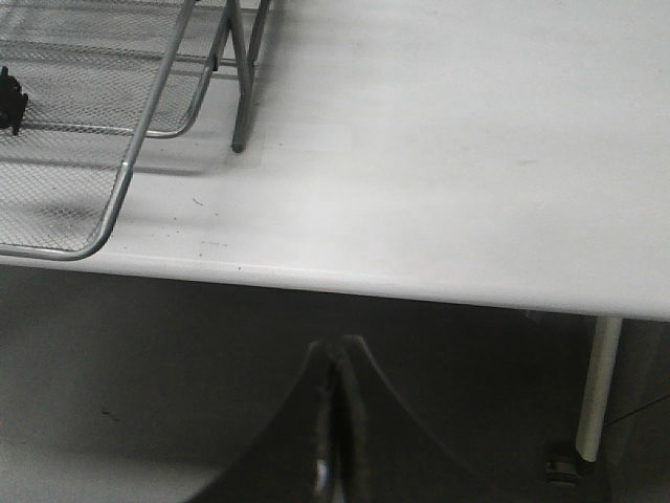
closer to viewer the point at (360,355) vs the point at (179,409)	The point at (360,355).
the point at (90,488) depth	36.8 inches.
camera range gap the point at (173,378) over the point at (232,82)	21.2 inches.
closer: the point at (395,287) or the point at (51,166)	The point at (395,287).
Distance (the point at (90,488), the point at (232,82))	32.3 inches.
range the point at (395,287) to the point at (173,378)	30.5 inches.
